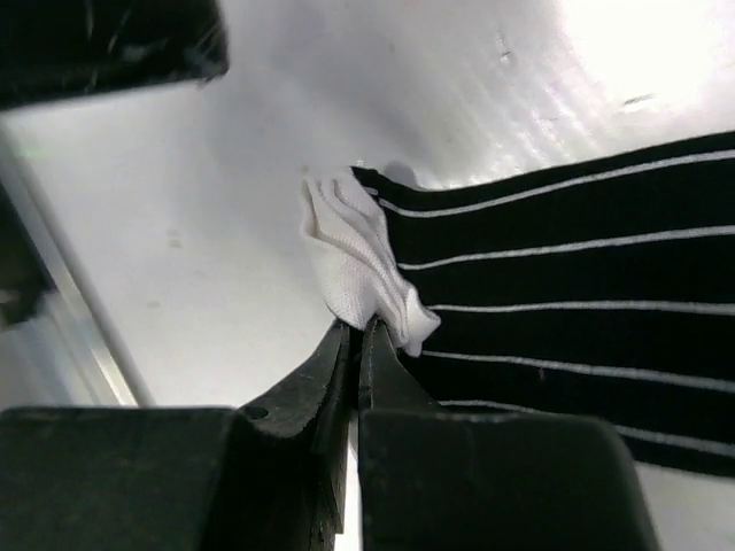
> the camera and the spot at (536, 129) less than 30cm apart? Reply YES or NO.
YES
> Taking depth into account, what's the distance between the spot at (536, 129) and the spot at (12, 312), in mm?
approx. 329mm
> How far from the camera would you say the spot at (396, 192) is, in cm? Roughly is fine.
approx. 14cm
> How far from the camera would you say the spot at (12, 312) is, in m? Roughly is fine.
approx. 0.29m
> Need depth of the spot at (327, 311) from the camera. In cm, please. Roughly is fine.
approx. 17cm
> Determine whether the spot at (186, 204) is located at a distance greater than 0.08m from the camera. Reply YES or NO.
YES
